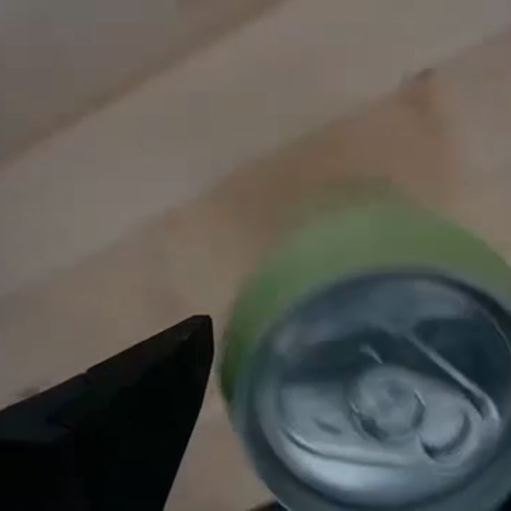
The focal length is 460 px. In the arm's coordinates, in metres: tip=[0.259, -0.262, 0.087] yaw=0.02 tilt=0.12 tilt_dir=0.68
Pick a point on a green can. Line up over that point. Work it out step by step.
Green can: pixel (382, 371)
Where the gripper would land: (369, 339)
Gap right in the picture ≈ -0.001 m
Gap up in the picture ≈ 0.003 m
Picture right, in the arm's axes = (cos(yaw), sin(yaw)) = (cos(0.02), sin(0.02)) = (1.000, 0.020)
Picture up, in the arm's axes = (-sin(yaw), cos(yaw)) = (-0.020, 1.000)
Move = gap right · picture right + gap up · picture up = -0.001 · (1.000, 0.020) + 0.003 · (-0.020, 1.000) = (-0.001, 0.003) m
Target = tip + move = (0.259, -0.262) + (-0.001, 0.003) = (0.258, -0.259) m
Distance to move = √((-0.001)² + 0.003²) = 0.003 m
Lined up already (within 0.02 m)? 0.003 < 0.02, so yes
